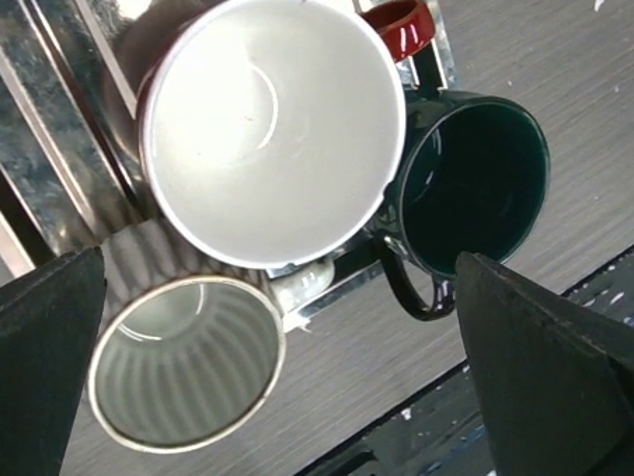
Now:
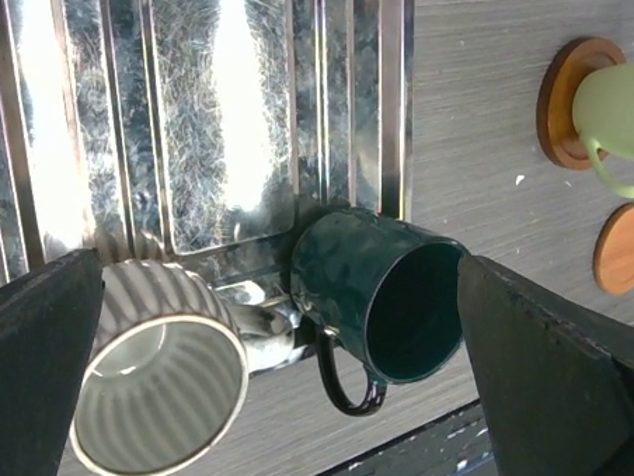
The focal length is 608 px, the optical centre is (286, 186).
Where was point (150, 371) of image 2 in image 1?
[195, 332]
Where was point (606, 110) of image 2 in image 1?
out of view
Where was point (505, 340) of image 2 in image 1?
on the gripper
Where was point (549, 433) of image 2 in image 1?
on the gripper
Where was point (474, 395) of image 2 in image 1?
[597, 262]
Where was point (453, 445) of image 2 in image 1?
hidden
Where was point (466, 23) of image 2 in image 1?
out of view
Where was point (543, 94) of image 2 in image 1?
out of view
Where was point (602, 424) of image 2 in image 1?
on the gripper
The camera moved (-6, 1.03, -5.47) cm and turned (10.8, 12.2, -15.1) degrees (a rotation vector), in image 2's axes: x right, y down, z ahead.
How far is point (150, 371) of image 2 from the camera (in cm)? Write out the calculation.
Match in image 1: (195, 332)
Lens distortion: small
With the camera's turn undone = (195, 332) rotated by (-10.8, -12.2, 15.1) degrees = (-11, 422)
Parallax in x = -11 - 150 = -161 px
Pixels from centre = -11 - 286 = -297 px
Depth = (focal length × move right - pixels from centre × move ahead) / parallax = (608 × (-6) - (-297) × (-5.47)) / (-161) = (-3648 - 1624.59) / (-161) = -5272.59 / (-161) = 32.7 cm
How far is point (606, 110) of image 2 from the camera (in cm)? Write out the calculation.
Match in image 1: out of view, so can't triangulate
Estimated depth ≈ 46.1 cm
